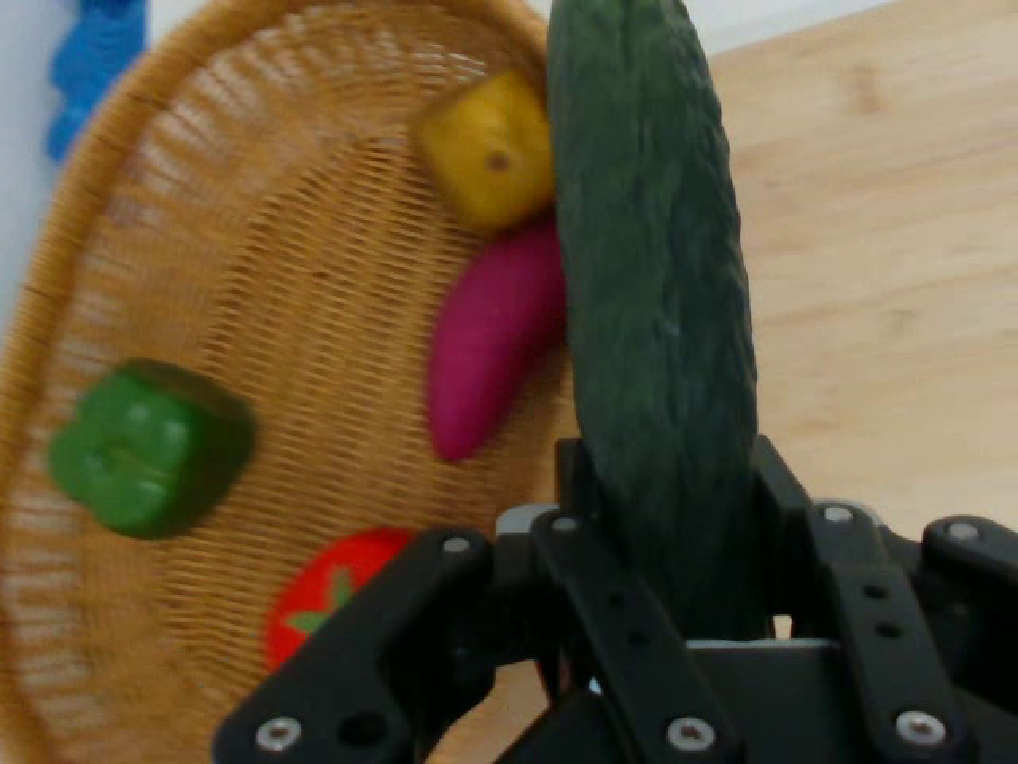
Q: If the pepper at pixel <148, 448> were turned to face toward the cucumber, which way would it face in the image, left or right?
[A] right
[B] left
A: A
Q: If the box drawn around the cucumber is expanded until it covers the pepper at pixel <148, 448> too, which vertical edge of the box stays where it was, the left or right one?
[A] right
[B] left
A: A
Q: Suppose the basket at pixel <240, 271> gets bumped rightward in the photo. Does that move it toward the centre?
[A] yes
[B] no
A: A
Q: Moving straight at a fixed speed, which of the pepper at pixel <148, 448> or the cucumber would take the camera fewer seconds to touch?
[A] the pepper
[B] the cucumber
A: B
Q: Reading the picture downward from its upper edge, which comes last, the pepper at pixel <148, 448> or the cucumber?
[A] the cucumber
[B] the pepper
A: B
